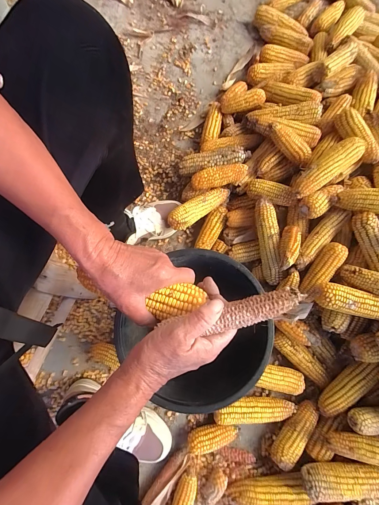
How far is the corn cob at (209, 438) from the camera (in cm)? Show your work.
Edges: (187, 444), (238, 431)
Physical size ≈ 11.2 cm
Size in pixels = √((238 - 187)² + (444 - 431)²) = 53 px
Focal length ≈ 250 px
Distance = focal length · physical size / size in pixels = 250 · 11.2 / 53 = 52.8 cm
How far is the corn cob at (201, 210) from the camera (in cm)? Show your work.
Edges: (170, 226), (226, 188)
Physical size ≈ 15.6 cm
Size in pixels = √((226 - 170)² + (226 - 188)²) = 68 px
Distance = focal length · physical size / size in pixels = 250 · 15.6 / 68 = 57.4 cm
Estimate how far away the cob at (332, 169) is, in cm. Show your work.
Edges: (294, 190), (363, 140)
Physical size ≈ 18.2 cm
Size in pixels = √((363 - 294)² + (190 - 140)²) = 85 px
Distance = focal length · physical size / size in pixels = 250 · 18.2 / 85 = 53.5 cm
